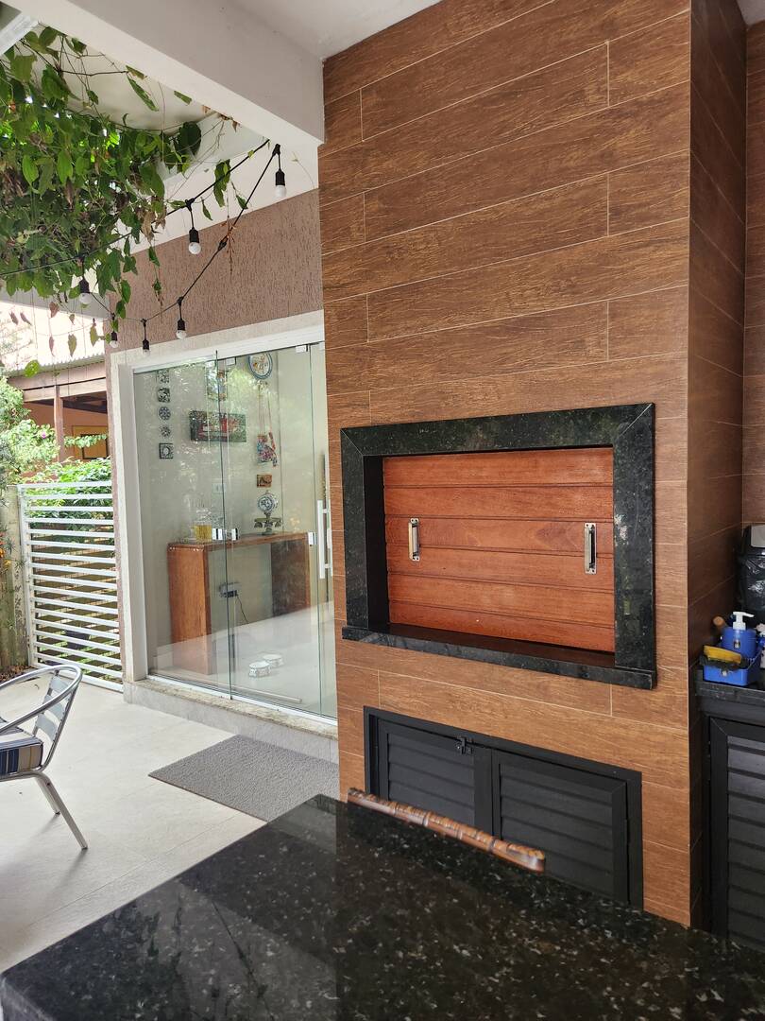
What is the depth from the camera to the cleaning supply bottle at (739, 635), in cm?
194.7
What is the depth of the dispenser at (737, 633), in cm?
194.7
